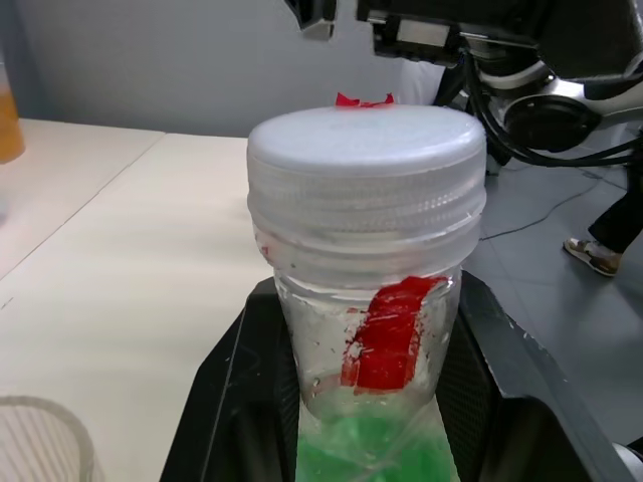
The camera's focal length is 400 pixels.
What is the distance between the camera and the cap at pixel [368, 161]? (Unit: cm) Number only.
5.2
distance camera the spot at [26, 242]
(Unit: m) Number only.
0.370
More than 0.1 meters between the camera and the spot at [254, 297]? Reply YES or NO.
NO
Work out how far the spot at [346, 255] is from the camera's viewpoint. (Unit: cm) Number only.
5.6
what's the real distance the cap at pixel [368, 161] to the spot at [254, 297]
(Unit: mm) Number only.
35
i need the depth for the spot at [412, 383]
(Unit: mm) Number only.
67
